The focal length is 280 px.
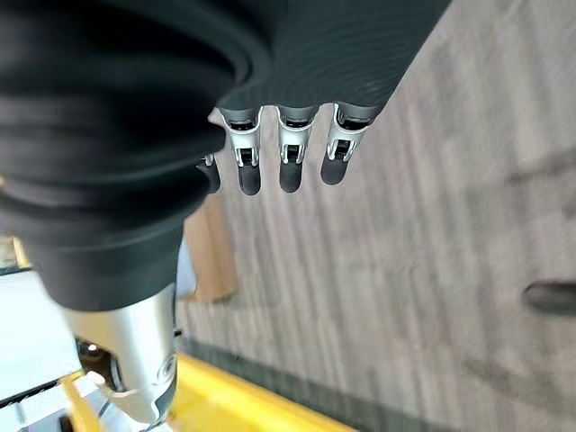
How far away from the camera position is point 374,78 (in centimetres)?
8.1

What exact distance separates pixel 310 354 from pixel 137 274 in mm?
802

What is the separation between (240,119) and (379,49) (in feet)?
0.241

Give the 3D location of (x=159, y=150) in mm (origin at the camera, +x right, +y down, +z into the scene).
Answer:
(-19, -13, 48)

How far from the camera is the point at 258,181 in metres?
0.190

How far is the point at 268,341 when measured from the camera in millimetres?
892

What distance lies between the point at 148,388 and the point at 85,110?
0.065 metres

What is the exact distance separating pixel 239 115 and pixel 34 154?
9.5 cm

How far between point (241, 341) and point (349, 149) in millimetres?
961

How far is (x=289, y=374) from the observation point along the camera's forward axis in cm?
86.7

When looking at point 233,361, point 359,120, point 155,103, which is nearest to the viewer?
point 155,103

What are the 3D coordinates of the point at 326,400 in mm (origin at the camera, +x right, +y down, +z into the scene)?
(142, 469, 781)

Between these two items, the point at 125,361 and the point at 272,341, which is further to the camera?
the point at 272,341

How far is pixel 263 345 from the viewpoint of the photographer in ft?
3.005

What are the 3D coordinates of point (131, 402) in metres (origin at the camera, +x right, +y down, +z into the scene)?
(-0.036, 0.044, 0.072)

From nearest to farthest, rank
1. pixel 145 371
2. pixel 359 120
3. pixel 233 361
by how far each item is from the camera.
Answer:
pixel 145 371 → pixel 359 120 → pixel 233 361

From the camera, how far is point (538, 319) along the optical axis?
0.397m

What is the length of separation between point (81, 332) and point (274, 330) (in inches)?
33.41

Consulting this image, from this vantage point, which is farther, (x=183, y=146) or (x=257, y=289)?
(x=257, y=289)

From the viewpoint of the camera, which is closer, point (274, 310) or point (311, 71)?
point (311, 71)

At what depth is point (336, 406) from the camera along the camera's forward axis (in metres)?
0.759

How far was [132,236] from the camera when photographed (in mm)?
51

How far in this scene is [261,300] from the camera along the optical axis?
2.821ft
